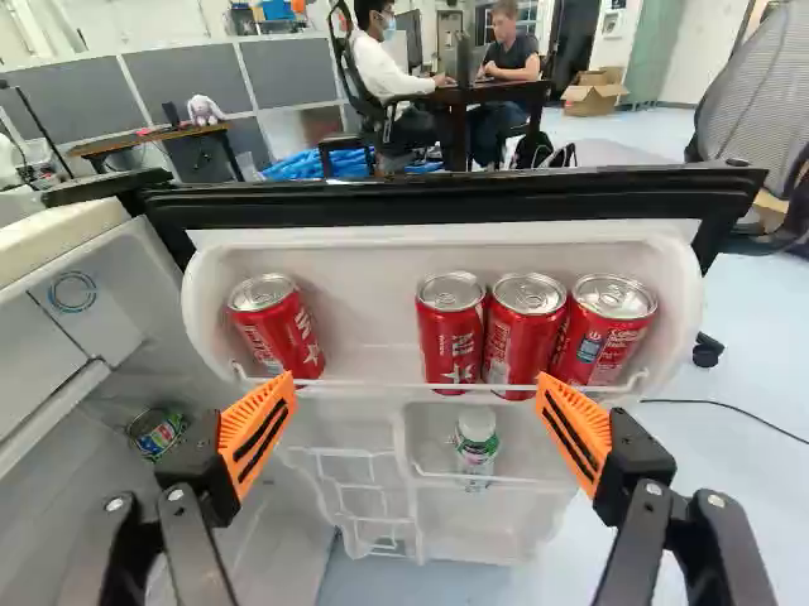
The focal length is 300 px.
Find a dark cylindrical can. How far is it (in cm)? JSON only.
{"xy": [526, 308], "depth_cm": 21.8}
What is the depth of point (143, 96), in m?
2.298
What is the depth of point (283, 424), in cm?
16.5
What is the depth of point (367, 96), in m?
1.920
